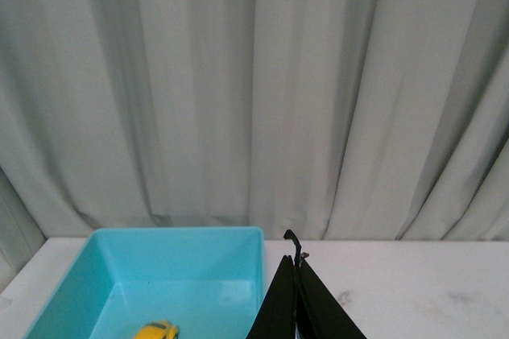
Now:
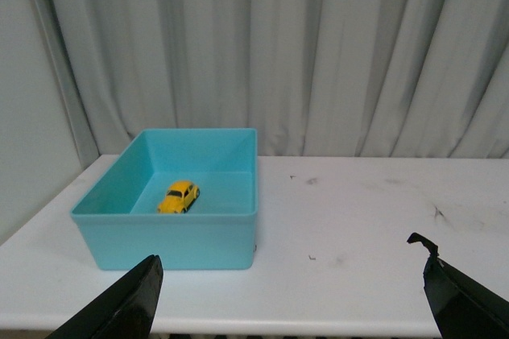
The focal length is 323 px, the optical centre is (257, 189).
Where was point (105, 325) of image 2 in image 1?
on the gripper
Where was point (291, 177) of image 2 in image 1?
hidden
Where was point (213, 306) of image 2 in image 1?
out of view
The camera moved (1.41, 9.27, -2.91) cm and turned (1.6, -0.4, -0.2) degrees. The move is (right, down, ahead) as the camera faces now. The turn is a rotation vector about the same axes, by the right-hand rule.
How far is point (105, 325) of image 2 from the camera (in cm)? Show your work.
Match in image 1: it moves with the camera, so can't triangulate
Depth ≈ 7.0 cm
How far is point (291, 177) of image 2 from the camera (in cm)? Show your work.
Match in image 1: hidden, so can't triangulate
Depth ≈ 70.9 cm
